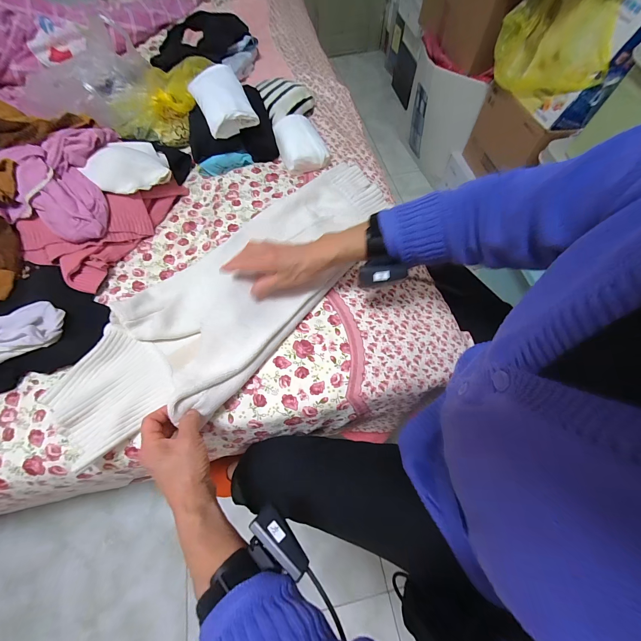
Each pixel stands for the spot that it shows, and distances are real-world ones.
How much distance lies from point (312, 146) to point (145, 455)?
631mm

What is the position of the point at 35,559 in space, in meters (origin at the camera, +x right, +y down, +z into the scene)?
(-0.709, 0.595, 0.704)

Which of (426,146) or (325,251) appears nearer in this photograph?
(325,251)

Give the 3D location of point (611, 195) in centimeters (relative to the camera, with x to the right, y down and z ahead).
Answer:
(21.8, -9.4, 21.2)

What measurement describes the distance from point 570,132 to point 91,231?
1171 millimetres

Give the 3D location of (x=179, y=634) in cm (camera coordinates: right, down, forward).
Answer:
(-32.6, 72.7, 65.4)

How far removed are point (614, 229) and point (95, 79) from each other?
1054 mm

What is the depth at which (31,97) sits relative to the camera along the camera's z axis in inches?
24.14

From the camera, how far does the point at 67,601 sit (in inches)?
26.42

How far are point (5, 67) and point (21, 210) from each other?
69.6cm

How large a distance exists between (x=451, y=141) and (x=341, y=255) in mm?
1222

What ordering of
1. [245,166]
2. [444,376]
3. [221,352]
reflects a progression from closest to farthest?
[221,352], [444,376], [245,166]

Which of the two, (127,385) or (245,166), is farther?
(245,166)

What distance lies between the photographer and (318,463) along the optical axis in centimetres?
47.6

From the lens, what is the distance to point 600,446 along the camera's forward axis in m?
0.135

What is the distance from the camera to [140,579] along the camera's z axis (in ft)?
2.292

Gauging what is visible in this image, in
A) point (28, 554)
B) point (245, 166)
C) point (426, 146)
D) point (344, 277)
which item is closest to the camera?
point (344, 277)

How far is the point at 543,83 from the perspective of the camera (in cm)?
75.4

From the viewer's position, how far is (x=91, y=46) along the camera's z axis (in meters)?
0.624

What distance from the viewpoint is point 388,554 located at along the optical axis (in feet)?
1.358

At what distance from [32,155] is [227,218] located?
1.112ft

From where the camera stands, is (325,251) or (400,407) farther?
(400,407)

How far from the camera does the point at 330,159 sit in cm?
65.3
